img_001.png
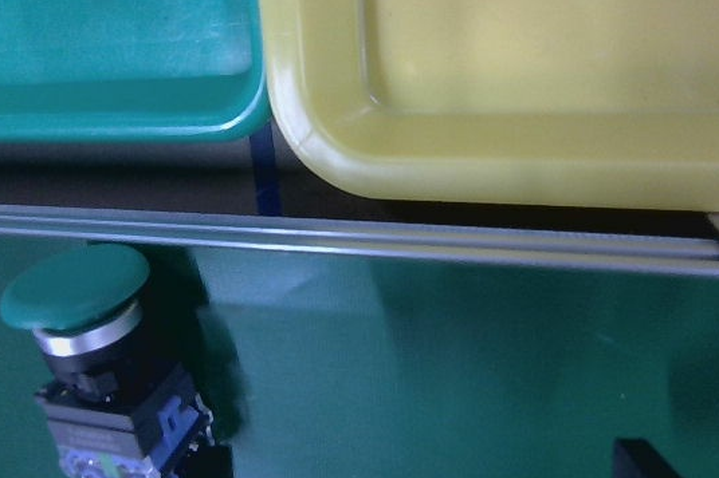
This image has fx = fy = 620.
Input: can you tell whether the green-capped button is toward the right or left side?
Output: Left
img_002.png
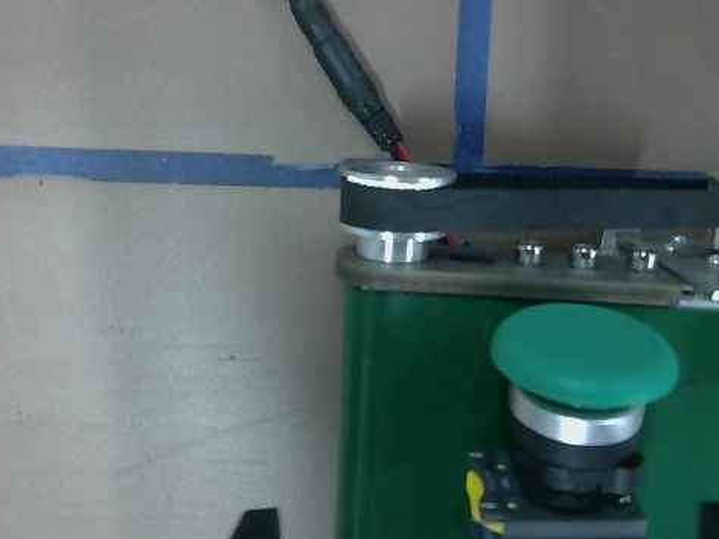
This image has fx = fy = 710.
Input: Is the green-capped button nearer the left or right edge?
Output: Right
